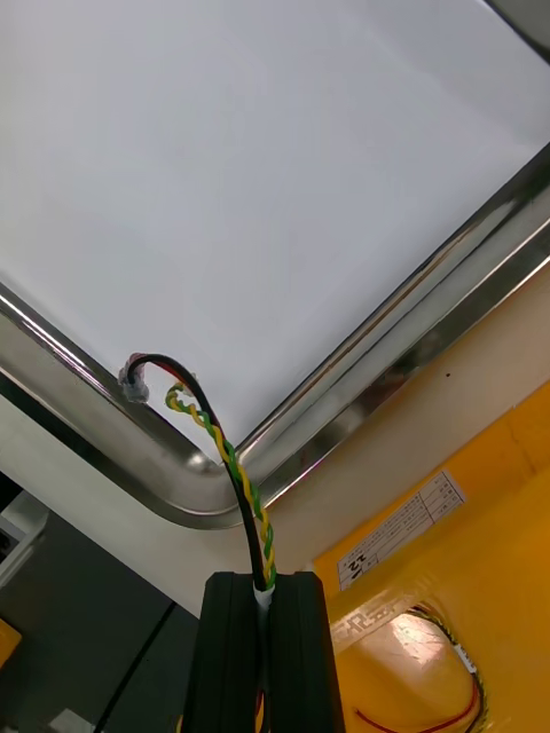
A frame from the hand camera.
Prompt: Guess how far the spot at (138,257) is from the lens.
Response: Approximately 202 mm.

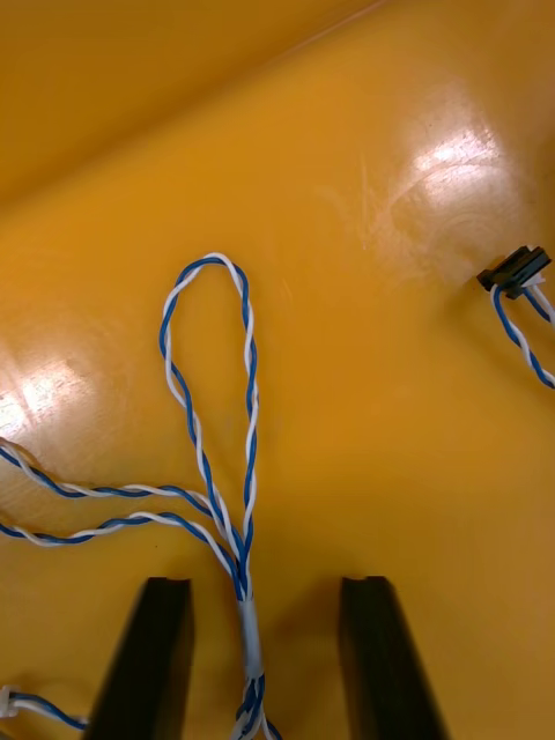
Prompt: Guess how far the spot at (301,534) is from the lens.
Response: Approximately 102 mm.

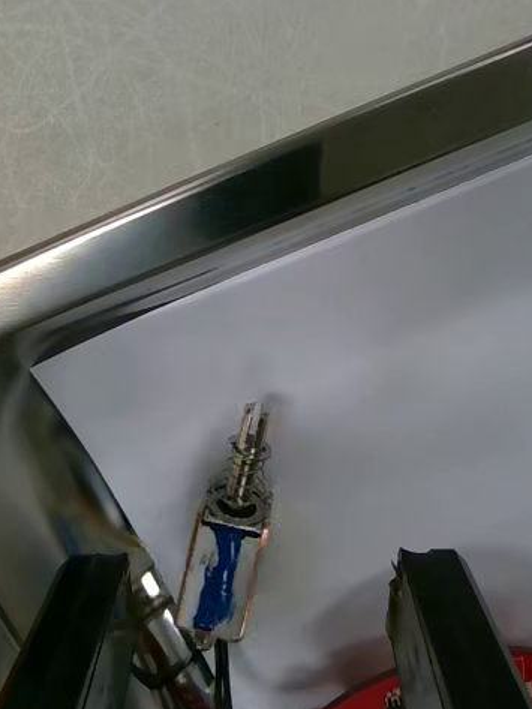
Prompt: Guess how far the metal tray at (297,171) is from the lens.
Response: Approximately 88 mm.

